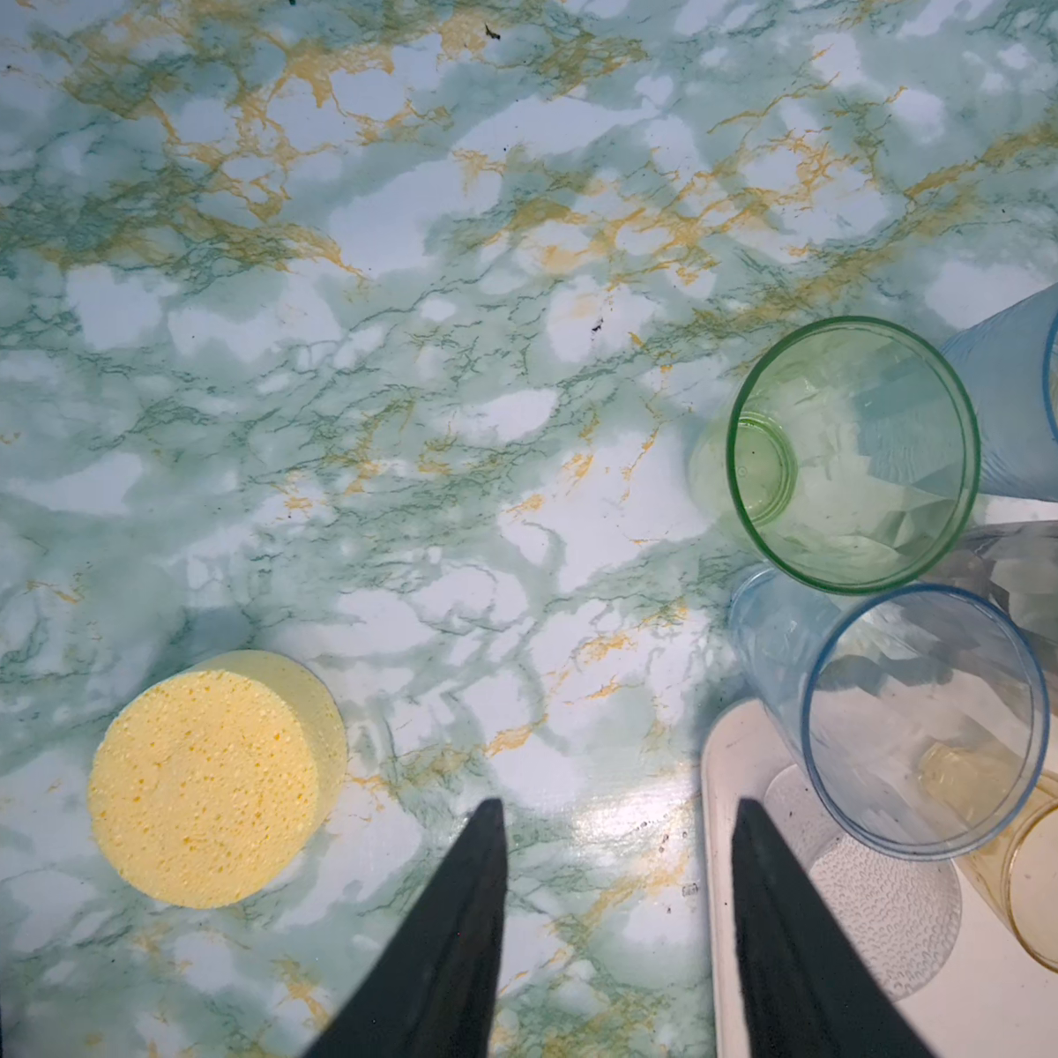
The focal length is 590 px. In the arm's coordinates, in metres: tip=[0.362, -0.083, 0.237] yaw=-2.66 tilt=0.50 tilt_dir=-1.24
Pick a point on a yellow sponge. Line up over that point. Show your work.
Yellow sponge: at (211, 778)
Where the gripper would land: (573, 607)
Gap right in the image ≈ -0.169 m
Gap up in the image ≈ -0.067 m
Image right, in the arm's axes = (cos(yaw), sin(yaw)) = (cos(-2.66), sin(-2.66)) = (-0.886, -0.463)
Image up, in the arm's axes = (-sin(yaw), cos(yaw)) = (0.463, -0.886)
Move = gap right × image right + gap up × image up = -0.169 × (-0.886, -0.463) + (-0.067) × (0.463, -0.886) = (0.119, 0.138) m
Target = tip + move = (0.362, -0.083) + (0.119, 0.138) = (0.481, 0.055) m
Distance to move = √(0.119² + 0.138²) = 0.182 m
Lined up to begin with (within 0.02 m)? 0.182 ≥ 0.02, so no
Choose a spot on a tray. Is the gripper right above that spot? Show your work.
Tray: at (1035, 1016)
Where the gripper would land: (573, 607)
Gap right in the image ≈ 0.261 m
Gap up in the image ≈ -0.223 m
Image right, in the arm's axes = (cos(yaw), sin(yaw)) = (cos(-2.66), sin(-2.66)) = (-0.886, -0.463)
Image up, in the arm's axes = (-sin(yaw), cos(yaw)) = (0.463, -0.886)
Move = gap right × image right + gap up × image up = 0.261 × (-0.886, -0.463) + (-0.223) × (0.463, -0.886) = (-0.334, 0.077) m
Target = tip + move = (0.362, -0.083) + (-0.334, 0.077) = (0.028, -0.006) m
Distance to move = √((-0.334)² + 0.077²) = 0.343 m
Lined up (within 0.02 m)? 0.343 ≥ 0.02, so no
